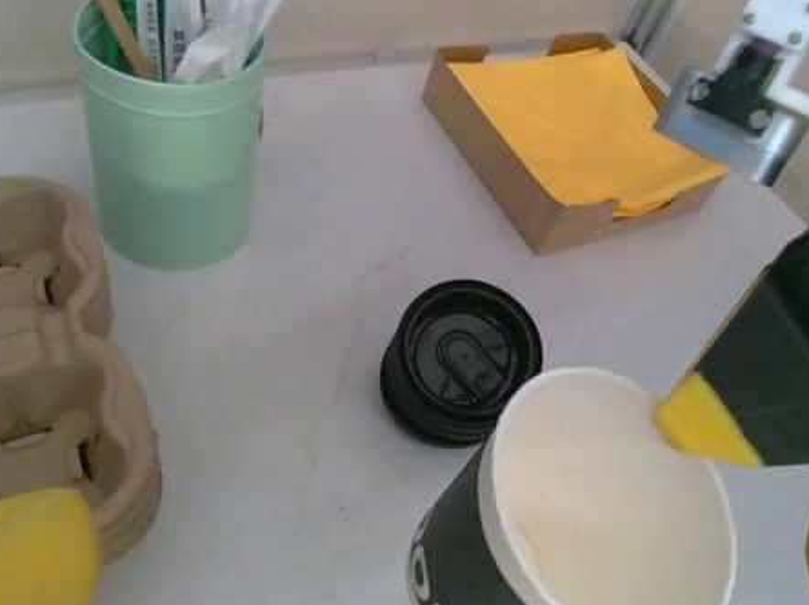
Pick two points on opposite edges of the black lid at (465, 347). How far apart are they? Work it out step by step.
Physical size ≈ 10.3 cm
Endpoints: (403, 427), (508, 295)
Size in pixels = √((508 − 403)² + (427 − 295)²) = 169 px
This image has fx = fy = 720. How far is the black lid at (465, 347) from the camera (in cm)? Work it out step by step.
Distance = focal length × physical size ÷ size in pixels = 720 × 10.3 ÷ 169 = 43.9 cm
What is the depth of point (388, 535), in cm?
40.9
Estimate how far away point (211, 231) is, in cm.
47.6
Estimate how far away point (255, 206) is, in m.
0.543
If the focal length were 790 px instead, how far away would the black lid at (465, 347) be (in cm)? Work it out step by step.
Distance = focal length × physical size ÷ size in pixels = 790 × 10.3 ÷ 169 = 48.1 cm
